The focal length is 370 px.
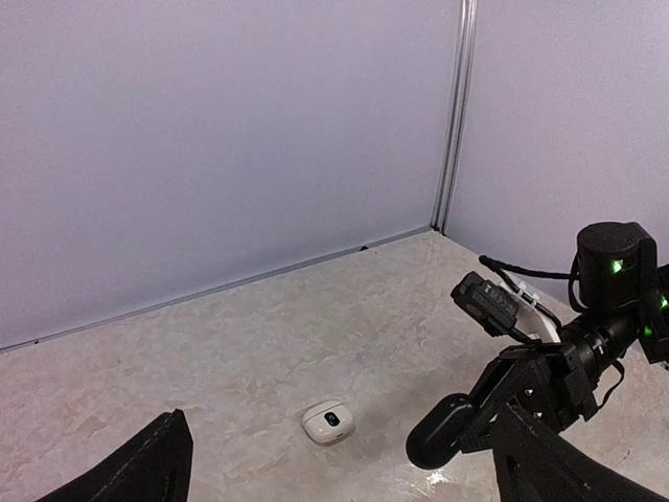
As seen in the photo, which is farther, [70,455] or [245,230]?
[245,230]

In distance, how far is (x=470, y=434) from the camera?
233 mm

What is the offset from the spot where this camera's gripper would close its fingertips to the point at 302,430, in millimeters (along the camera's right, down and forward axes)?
(-38, 149, 285)

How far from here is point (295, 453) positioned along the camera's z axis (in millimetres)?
351

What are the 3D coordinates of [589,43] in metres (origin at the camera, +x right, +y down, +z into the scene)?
(0.479, -0.393, 0.504)

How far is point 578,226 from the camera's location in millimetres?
635

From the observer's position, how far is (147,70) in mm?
423

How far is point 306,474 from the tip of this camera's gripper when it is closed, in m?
0.295

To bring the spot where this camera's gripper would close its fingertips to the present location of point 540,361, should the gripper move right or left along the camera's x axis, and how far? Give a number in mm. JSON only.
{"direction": "right", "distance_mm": 151}

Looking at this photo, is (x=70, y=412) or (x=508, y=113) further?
(x=508, y=113)

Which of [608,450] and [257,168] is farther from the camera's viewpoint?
[257,168]

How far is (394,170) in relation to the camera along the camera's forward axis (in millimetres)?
777

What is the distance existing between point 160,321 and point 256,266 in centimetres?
21.3

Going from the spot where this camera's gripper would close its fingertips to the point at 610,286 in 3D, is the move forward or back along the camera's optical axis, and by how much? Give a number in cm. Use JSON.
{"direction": "forward", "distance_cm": 14.1}

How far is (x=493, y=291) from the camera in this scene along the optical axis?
26.2 cm

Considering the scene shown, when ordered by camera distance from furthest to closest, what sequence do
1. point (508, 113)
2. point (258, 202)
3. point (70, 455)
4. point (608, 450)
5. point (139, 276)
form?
point (508, 113) > point (258, 202) > point (139, 276) > point (608, 450) > point (70, 455)

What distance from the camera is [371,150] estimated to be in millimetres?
716

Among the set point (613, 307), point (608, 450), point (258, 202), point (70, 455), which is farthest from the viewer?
point (258, 202)

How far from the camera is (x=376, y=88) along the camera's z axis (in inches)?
25.94

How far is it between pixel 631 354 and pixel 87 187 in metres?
0.919

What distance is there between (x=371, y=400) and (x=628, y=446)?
364 millimetres

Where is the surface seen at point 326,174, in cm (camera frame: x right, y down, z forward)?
(-1.7, -14.4, 68.0)

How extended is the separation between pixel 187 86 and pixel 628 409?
796mm

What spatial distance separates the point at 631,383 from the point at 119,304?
2.772 feet

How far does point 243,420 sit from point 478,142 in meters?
0.748

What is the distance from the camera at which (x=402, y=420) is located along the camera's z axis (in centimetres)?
39.6

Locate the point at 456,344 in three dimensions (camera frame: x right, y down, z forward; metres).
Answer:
(0.180, 0.139, 0.520)
